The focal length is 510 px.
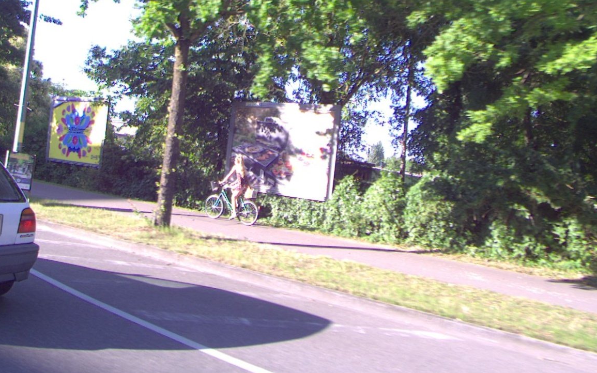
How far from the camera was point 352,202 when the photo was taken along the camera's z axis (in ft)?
49.7

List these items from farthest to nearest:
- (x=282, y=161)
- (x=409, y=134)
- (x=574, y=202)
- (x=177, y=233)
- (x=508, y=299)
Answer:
1. (x=409, y=134)
2. (x=282, y=161)
3. (x=574, y=202)
4. (x=177, y=233)
5. (x=508, y=299)

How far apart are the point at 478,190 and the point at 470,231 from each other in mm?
1271

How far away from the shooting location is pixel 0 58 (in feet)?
53.9

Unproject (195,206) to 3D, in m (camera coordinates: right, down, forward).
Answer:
(-3.65, 0.68, 17.61)

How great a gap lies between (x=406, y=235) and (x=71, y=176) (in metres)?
14.9

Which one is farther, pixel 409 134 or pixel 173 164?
pixel 409 134

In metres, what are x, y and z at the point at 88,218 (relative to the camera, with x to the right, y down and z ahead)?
(-4.66, 0.70, 10.82)

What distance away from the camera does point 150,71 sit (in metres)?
17.0

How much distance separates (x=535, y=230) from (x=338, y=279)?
6.70 m

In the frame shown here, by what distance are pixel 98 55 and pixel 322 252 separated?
1144cm

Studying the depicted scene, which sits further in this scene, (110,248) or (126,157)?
(126,157)

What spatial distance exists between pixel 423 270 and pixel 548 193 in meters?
4.11

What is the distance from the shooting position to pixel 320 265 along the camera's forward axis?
9.39 metres

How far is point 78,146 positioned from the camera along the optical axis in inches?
824

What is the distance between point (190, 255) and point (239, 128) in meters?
9.45

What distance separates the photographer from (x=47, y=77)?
29.6m

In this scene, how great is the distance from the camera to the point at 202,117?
17386mm

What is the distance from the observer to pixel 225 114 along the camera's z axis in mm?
17018

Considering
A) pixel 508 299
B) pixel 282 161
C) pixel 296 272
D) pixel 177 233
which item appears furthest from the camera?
pixel 282 161

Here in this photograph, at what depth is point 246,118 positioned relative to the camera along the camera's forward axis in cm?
1700

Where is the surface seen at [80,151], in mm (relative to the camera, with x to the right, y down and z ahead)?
(-9342, -1427, 20876)

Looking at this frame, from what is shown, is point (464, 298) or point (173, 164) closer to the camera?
point (464, 298)
